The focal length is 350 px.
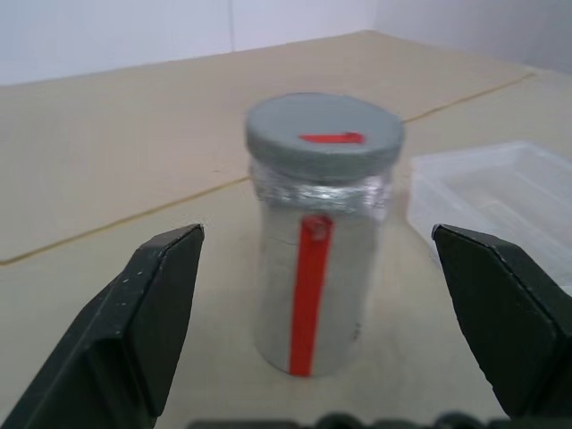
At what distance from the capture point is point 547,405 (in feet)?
0.204

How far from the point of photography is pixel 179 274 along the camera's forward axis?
8.1 centimetres

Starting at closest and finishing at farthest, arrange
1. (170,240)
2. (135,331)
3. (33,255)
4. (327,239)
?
1. (135,331)
2. (170,240)
3. (327,239)
4. (33,255)

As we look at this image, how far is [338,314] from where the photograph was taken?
134mm

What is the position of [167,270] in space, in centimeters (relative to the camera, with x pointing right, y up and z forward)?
(-2.5, -1.2, 7.4)

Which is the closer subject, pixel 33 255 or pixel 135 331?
pixel 135 331

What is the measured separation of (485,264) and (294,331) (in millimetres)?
80

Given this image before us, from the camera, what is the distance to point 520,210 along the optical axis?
0.806 ft

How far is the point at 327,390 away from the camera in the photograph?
144 millimetres

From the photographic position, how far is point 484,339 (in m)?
0.077

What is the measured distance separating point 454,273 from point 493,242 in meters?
0.016

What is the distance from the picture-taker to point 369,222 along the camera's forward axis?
0.389 ft

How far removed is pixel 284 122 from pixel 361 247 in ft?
0.163

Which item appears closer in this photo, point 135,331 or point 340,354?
point 135,331

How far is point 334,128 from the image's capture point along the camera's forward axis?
0.109 metres

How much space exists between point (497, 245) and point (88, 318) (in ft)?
0.275

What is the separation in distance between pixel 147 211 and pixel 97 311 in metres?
0.191

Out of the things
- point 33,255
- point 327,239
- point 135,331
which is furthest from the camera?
point 33,255

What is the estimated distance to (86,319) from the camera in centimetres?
6.1

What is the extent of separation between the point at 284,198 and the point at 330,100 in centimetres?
4.4

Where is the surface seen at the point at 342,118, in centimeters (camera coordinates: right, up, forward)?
(1.8, 3.2, 11.4)

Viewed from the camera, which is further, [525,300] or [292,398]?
[292,398]

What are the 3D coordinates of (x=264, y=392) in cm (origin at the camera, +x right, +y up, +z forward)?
(-0.9, -7.3, 14.3)
